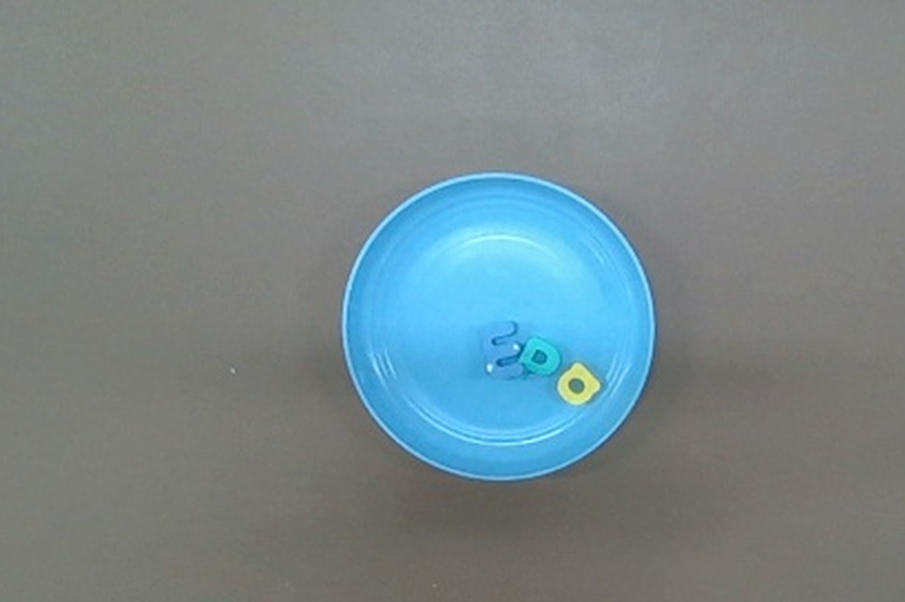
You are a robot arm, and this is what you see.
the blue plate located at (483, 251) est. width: 196 mm
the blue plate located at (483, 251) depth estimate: 549 mm
